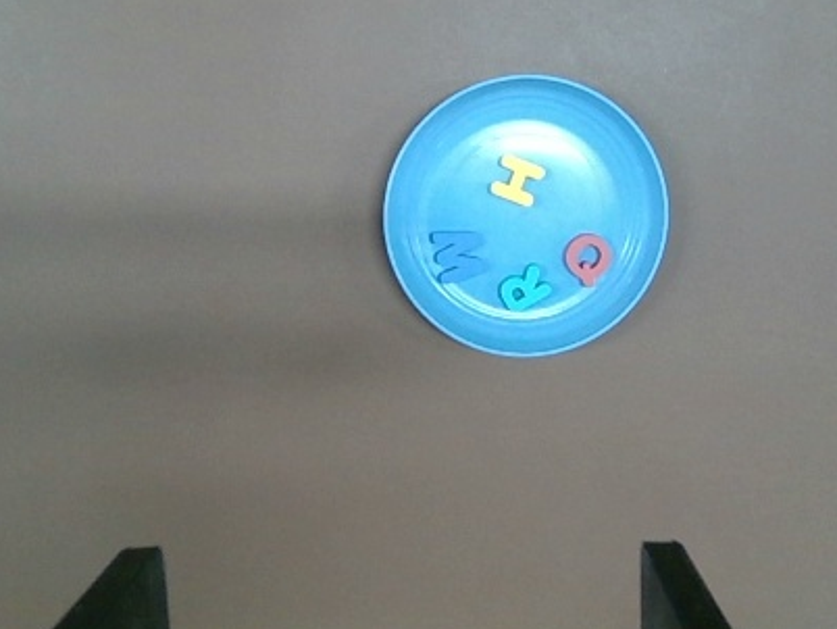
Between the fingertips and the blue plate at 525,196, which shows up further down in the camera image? The fingertips are further down in the camera image.
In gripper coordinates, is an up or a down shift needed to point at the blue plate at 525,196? In gripper coordinates, pointing straight at the blue plate at 525,196 requires the gripper to move up.
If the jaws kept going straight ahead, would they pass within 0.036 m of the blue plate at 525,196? No
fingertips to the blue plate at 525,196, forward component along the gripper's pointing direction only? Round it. Projected onto the approach axis, the distance from the fingertips to the blue plate at 525,196 comes to 42 cm.
